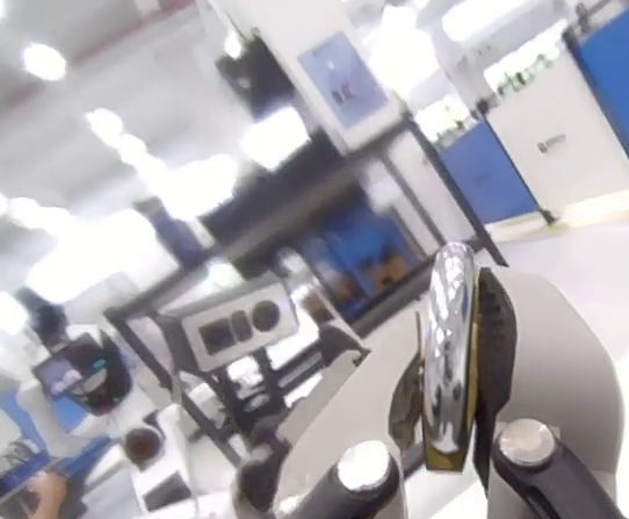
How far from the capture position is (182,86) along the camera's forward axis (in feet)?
18.611

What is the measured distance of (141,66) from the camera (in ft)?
18.084

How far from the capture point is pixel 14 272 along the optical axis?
661.7 cm

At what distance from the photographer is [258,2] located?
314.2 cm

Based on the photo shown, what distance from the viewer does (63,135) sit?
579.4cm

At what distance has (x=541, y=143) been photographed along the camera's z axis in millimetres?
3717

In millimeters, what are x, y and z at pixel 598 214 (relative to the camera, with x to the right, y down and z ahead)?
(1930, -341, 3611)

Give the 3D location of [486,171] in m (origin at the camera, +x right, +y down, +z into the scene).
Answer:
(1.376, -0.734, 4.494)

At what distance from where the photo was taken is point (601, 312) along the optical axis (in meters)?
2.405

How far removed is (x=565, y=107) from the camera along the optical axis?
3.250 metres

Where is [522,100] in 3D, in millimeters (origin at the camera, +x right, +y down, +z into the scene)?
(1340, -1061, 3592)

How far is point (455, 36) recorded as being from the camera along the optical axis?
5.935 meters
